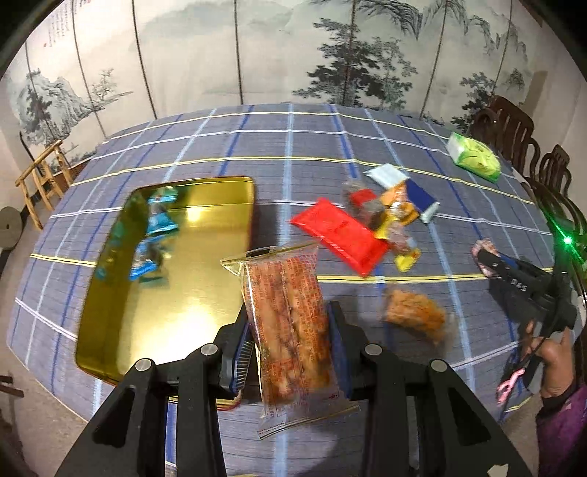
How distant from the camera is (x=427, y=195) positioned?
29.5 centimetres

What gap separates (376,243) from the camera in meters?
0.25

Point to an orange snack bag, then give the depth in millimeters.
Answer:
(289, 323), 100 millimeters

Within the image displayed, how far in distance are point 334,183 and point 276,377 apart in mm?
285

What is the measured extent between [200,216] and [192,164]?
0.14m

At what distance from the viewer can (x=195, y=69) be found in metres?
0.74

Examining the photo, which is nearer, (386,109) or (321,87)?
(321,87)

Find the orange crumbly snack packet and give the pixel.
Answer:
(414,315)

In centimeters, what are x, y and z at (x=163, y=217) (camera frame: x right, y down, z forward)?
(-16.3, -4.1, 25.1)

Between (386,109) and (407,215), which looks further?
(386,109)

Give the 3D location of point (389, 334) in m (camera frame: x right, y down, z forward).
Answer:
(0.096, 0.084, 0.198)

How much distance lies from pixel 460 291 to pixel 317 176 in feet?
0.86

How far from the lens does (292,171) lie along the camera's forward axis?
33.6cm

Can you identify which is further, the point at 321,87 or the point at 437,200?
the point at 321,87

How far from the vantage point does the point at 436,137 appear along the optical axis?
18.35 inches

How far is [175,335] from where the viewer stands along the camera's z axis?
193 mm

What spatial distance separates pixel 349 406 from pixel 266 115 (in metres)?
0.56

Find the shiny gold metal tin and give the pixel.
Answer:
[191,264]

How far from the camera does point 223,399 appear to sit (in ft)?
0.22

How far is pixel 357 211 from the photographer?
10.38 inches
